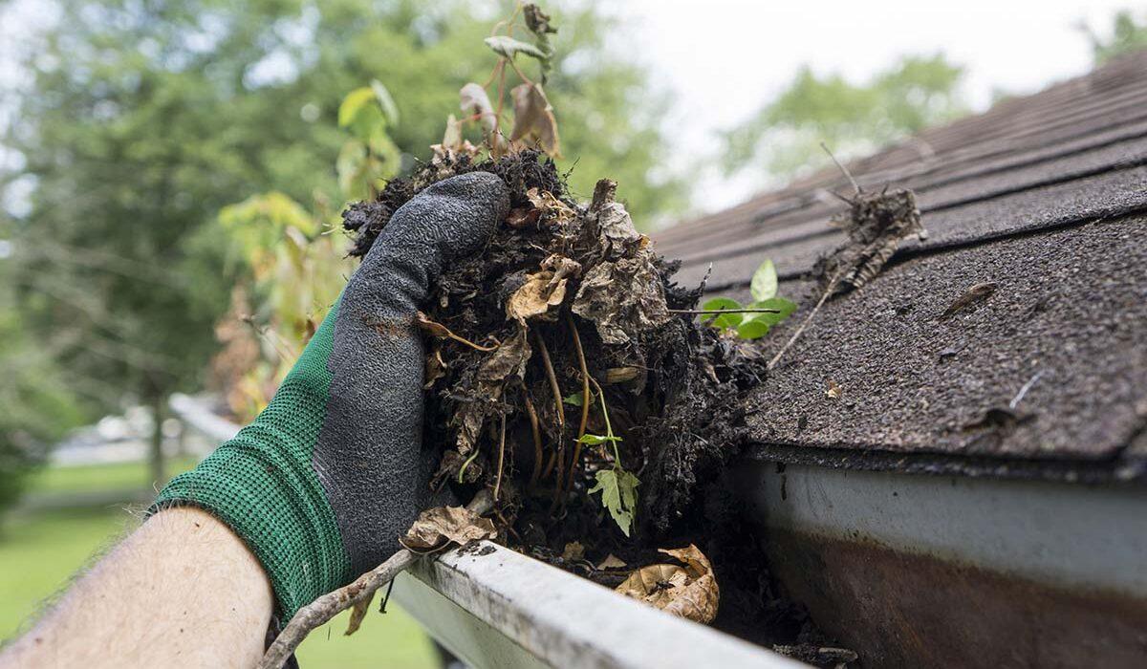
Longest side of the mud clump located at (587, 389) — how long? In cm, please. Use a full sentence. In real life, the mud clump located at (587, 389) is about 24.2 cm long.
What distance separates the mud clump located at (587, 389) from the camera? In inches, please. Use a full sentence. In camera coordinates, the mud clump located at (587, 389) has a depth of 15.9 in.
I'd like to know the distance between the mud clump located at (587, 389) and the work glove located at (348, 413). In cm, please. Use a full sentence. The straight-line distance between the mud clump located at (587, 389) and the work glove located at (348, 413) is 9.7 cm.
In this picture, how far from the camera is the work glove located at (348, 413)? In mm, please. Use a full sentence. From the viewpoint of this photo, the work glove located at (348, 413) is 402 mm away.
